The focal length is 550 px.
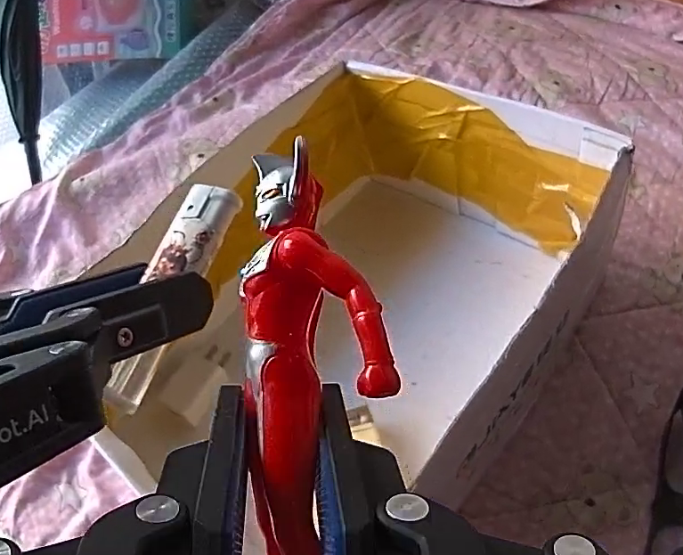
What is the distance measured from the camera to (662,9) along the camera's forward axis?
53.7 cm

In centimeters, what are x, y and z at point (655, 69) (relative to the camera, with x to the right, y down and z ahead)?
(35.9, -22.4, 51.0)

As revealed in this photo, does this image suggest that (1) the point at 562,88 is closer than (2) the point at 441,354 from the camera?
No

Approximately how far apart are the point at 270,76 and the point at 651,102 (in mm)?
446

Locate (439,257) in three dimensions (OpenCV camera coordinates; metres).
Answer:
(0.075, -0.015, 0.414)

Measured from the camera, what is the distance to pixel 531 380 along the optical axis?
0.880ft

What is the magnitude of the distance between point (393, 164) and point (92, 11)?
0.576m

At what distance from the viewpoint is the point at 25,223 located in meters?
0.499

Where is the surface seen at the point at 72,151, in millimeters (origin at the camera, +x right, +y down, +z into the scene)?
(-353, -167, 650)

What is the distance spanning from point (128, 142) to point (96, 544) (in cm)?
60.9

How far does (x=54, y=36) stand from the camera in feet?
2.366

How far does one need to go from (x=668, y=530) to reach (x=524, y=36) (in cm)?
54.4

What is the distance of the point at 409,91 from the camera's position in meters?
0.377

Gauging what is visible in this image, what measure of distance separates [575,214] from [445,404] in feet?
0.510

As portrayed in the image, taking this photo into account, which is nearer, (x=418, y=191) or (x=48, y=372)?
(x=48, y=372)

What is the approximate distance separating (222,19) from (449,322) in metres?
0.576

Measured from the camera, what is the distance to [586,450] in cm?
29.7

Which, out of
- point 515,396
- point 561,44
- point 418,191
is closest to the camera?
point 515,396

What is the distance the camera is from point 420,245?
42.3cm

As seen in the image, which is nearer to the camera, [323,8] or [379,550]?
[379,550]

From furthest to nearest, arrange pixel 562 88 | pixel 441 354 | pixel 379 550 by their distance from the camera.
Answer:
pixel 562 88 → pixel 441 354 → pixel 379 550

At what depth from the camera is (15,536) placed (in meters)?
0.307

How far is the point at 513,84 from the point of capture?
21.02 inches
